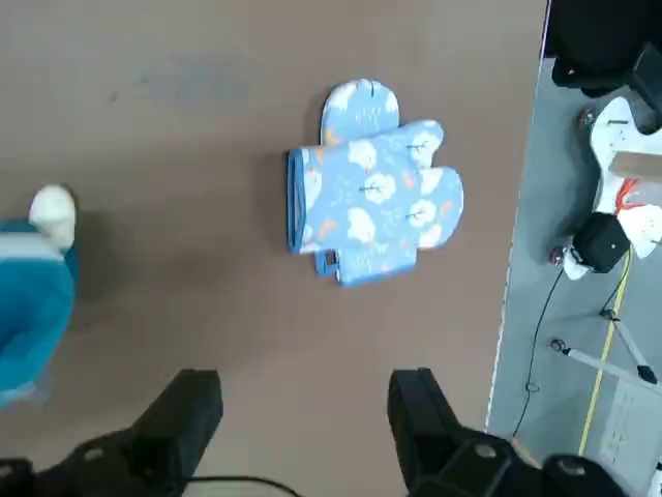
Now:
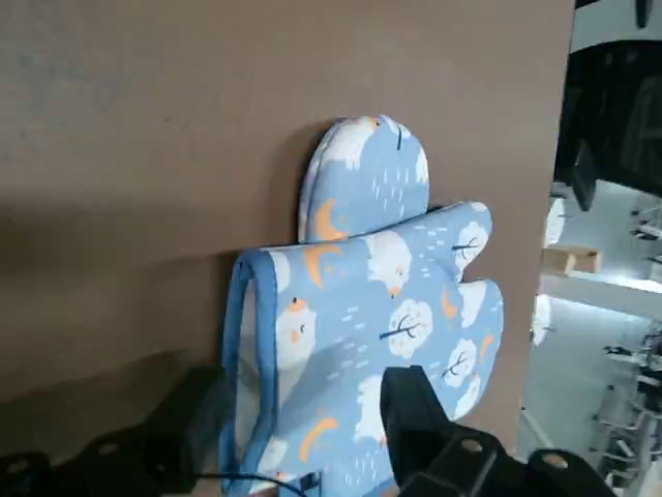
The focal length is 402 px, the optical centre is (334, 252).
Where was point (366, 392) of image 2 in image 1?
[353, 216]
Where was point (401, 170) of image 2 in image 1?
[375, 107]
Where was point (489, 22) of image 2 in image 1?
out of view
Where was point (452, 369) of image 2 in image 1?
[415, 215]
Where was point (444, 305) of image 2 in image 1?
[404, 178]
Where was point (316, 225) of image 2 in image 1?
[325, 136]
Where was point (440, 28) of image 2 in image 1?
[408, 15]
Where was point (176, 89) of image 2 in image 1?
[263, 84]
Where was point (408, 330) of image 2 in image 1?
[377, 188]
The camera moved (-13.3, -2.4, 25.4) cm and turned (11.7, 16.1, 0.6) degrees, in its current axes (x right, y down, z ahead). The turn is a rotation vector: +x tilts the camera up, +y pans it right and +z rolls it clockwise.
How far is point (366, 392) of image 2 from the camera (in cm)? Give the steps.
Same point in image 1: (353, 216)
Lens distortion: small
Corrected for the turn = (353, 216) rotated by (-11.7, -16.1, -0.6) degrees = (238, 299)
Parallax in x = 238 − 366 = -128 px
Pixels from centre = 238 − 334 = -96 px
Depth = (focal length × move right − pixels from centre × move ahead) ÷ parallax = (402 × (-13.3) − (-96) × 25.4) ÷ (-128) = (-5346.6 − (-2438.4)) ÷ (-128) = -2908.2 ÷ (-128) = 22.7 cm
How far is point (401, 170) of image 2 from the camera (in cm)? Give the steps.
Same point in image 1: (375, 107)
Lens distortion: small
Corrected for the turn = (375, 107) rotated by (-11.7, -16.1, -0.6) degrees = (260, 194)
Parallax in x = 260 − 401 = -141 px
Pixels from centre = 260 − 334 = -74 px
Depth = (focal length × move right − pixels from centre × move ahead) ÷ parallax = (402 × (-13.3) − (-74) × 25.4) ÷ (-141) = (-5346.6 − (-1879.6)) ÷ (-141) = -3467 ÷ (-141) = 24.6 cm
